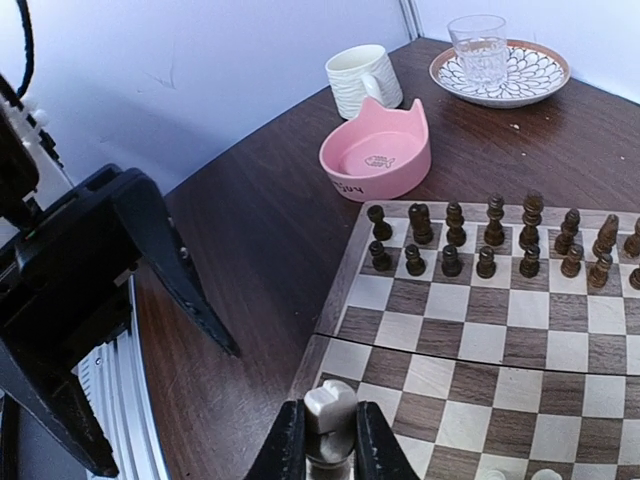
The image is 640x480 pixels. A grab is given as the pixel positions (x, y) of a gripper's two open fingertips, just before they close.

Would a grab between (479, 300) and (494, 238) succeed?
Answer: No

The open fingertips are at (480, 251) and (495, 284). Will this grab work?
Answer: Yes

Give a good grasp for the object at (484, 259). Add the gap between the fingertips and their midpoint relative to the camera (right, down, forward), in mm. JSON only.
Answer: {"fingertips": [[477, 248], [497, 288]], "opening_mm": 39, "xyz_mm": [121, 23, 233]}

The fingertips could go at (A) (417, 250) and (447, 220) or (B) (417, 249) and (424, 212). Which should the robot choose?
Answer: B

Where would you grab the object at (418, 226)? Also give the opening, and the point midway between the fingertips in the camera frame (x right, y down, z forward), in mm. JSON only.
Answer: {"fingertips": [[406, 246], [437, 214]], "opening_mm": 41, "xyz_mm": [81, -6, 273]}

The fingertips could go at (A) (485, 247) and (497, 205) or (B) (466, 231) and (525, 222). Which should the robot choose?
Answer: A

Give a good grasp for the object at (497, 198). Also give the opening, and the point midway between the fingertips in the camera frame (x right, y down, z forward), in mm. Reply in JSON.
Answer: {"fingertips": [[481, 248], [507, 206]], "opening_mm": 48, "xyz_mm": [132, -8, 240]}

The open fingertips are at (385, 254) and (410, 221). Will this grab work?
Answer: No

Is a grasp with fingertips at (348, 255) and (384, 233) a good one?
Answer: No

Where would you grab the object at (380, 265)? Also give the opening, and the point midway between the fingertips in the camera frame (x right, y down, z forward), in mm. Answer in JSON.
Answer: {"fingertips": [[365, 276], [397, 246]], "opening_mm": 37, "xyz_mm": [46, 20, 272]}

